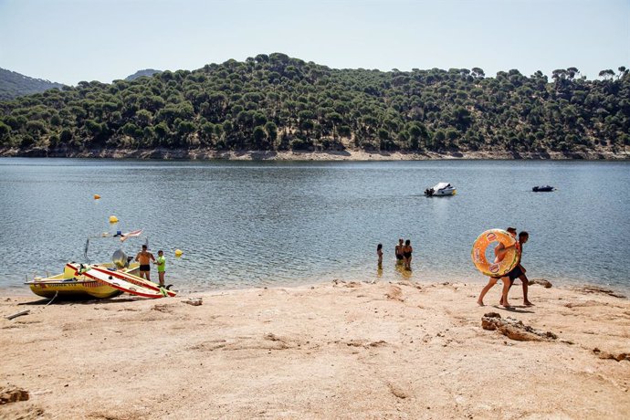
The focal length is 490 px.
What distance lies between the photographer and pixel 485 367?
9.41m

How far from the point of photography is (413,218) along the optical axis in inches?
1545

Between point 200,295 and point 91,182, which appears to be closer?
point 200,295

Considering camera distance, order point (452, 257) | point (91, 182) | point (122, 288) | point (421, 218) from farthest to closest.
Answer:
point (91, 182) → point (421, 218) → point (452, 257) → point (122, 288)

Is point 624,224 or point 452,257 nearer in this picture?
point 452,257

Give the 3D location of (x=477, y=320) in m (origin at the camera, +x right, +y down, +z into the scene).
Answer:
(4.26, 2.87, 12.73)

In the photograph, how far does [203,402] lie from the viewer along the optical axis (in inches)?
329

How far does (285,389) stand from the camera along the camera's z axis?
8.80m

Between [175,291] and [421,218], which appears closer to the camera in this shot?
[175,291]

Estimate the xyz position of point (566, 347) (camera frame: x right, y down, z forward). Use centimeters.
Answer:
(537, 293, 1041)

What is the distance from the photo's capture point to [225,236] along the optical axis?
3067 centimetres

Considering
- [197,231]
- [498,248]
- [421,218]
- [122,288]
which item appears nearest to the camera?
[498,248]

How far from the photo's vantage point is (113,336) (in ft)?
39.7

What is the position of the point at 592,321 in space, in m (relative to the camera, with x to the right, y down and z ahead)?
(7.15, 2.89, 12.58)

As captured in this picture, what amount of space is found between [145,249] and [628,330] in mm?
15968

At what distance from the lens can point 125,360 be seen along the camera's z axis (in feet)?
34.2

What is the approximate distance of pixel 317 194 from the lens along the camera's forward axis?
182ft

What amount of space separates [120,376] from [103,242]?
2145cm

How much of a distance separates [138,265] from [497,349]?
14373 mm

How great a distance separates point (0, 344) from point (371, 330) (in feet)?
29.3

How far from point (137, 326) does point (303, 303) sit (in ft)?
16.3

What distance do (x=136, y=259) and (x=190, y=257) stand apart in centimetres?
493

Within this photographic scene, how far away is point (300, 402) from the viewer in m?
8.32
